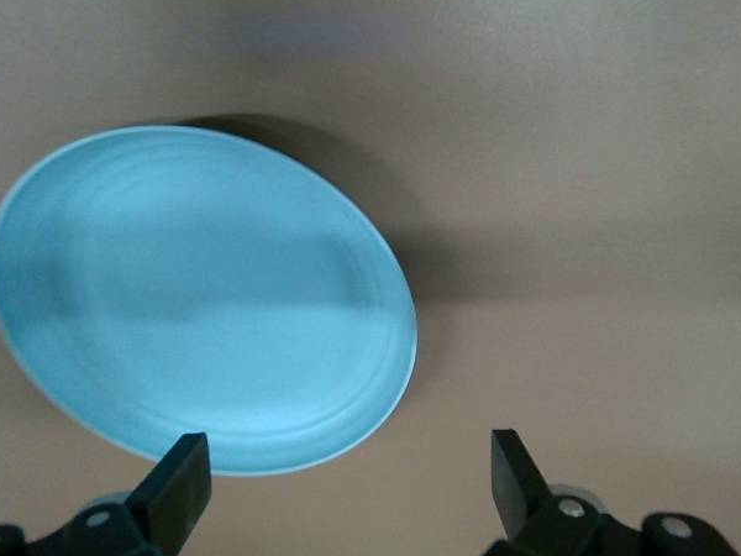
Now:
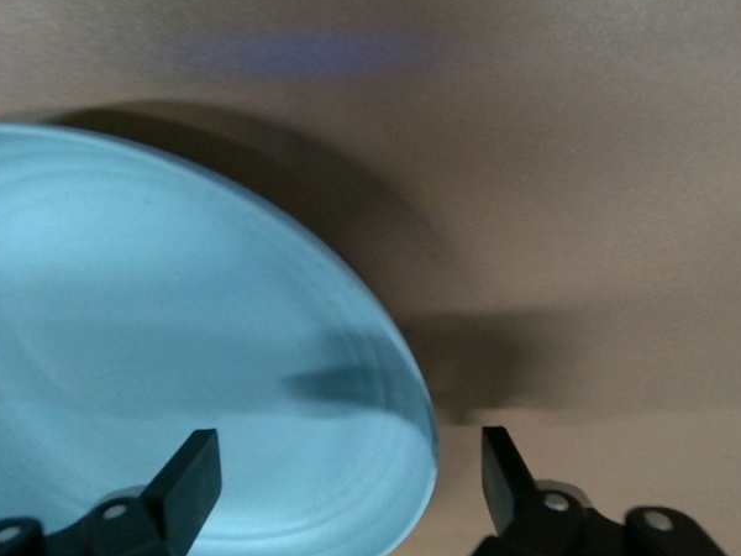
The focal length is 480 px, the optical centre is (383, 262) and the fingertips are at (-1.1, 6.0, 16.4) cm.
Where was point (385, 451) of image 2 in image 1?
[378, 356]
